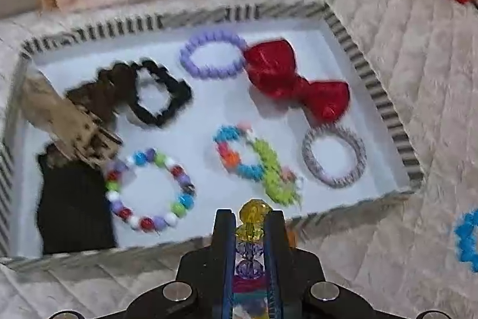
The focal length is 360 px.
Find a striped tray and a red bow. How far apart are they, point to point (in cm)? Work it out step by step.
Striped tray: pixel (72, 58), depth ≈ 34.3 cm
Red bow: pixel (272, 63), depth ≈ 32.8 cm
Offset in the image plane ≈ 20.5 cm
Depth offset = 34.3 - 32.8 = 1.5 cm
Straight-line distance = √(offset in the image plane² + depth offset²) = √(20.5² + 1.5²) = 20.6 cm
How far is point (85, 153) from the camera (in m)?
0.241
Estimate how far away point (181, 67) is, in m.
0.347
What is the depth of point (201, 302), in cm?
7.9
